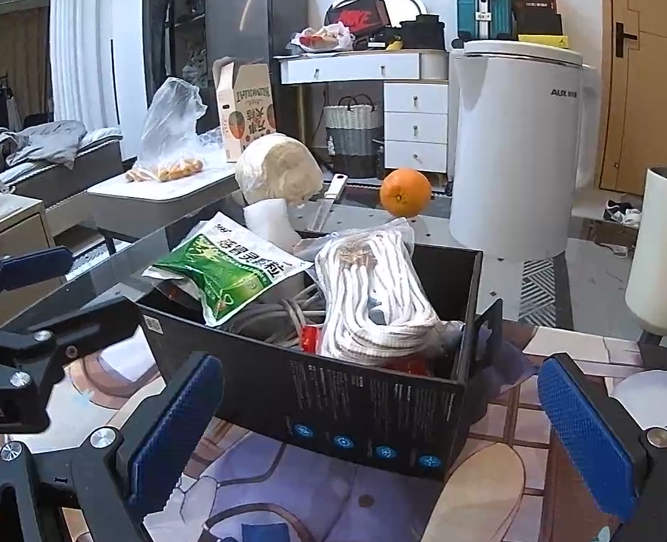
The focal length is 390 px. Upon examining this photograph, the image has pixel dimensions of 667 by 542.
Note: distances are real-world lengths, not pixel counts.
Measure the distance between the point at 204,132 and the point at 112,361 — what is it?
3.966 feet

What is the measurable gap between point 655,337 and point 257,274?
30.6 cm

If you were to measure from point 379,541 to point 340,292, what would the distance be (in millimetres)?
124

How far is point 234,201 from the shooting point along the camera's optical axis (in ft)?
1.925

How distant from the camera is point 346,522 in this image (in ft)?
0.503

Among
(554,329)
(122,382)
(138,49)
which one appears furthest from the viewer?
(138,49)

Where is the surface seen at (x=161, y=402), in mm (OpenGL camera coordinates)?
(-43, -32, -84)

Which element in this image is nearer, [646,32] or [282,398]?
[282,398]

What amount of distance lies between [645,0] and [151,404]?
8.610 feet

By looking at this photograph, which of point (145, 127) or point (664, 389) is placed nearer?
point (664, 389)

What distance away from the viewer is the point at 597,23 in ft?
4.736

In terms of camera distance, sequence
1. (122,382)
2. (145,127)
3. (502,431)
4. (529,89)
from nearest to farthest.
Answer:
(502,431), (122,382), (529,89), (145,127)

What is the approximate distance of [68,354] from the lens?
4.69 inches

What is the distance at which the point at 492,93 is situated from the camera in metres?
0.313

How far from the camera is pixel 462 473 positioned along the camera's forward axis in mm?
170

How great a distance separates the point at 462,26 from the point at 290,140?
61.23 inches

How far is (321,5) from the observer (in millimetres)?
2142

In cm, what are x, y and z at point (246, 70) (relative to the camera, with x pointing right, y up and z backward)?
(-30.3, 64.7, -111.8)

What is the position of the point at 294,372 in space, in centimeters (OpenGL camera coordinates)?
(-1.8, -4.4, -16.4)

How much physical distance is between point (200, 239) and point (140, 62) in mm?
3219

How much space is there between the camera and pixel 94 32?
2.470 meters

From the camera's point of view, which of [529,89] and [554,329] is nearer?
[554,329]

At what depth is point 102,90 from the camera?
2.809 m
